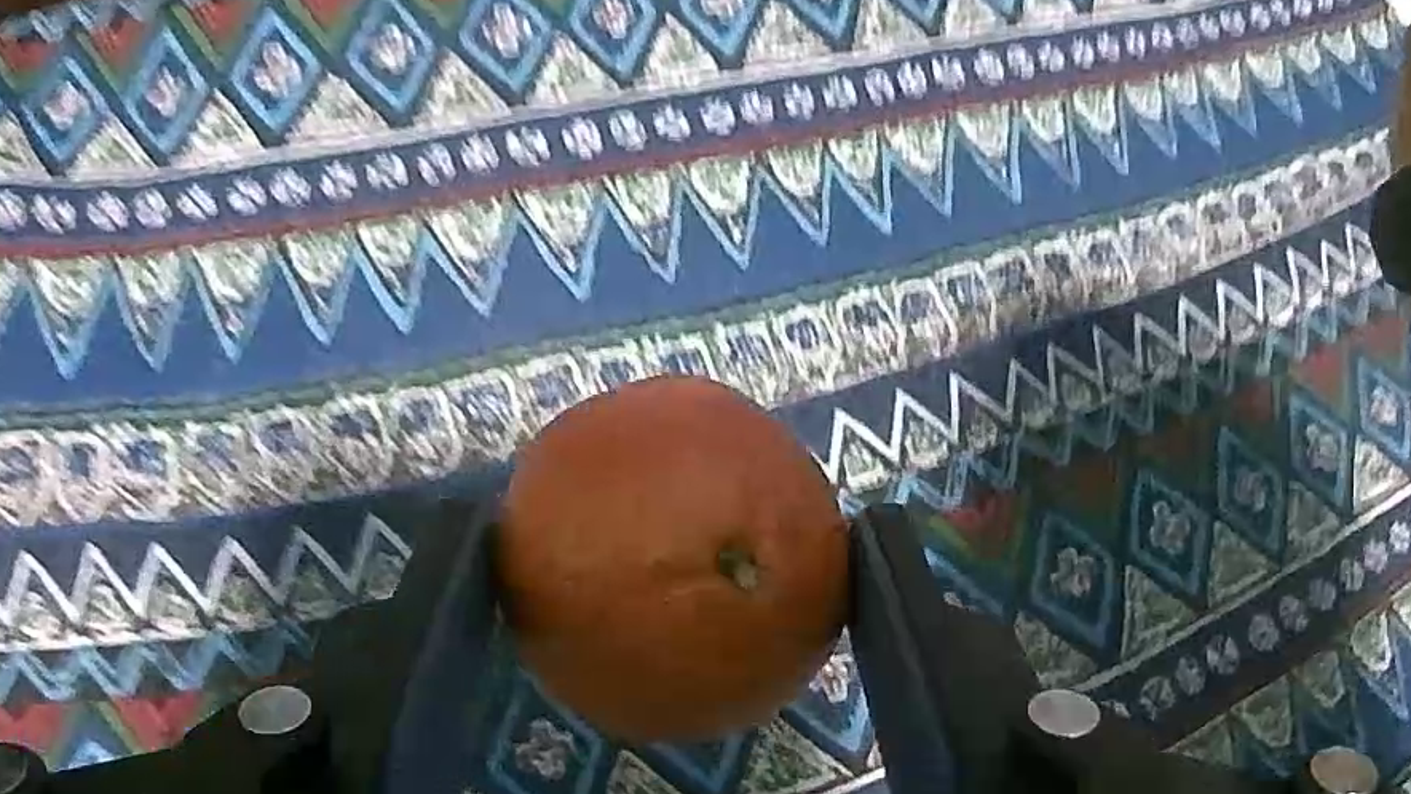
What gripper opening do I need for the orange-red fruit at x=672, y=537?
around 4.0 centimetres

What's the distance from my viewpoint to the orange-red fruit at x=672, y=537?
around 10.3 centimetres

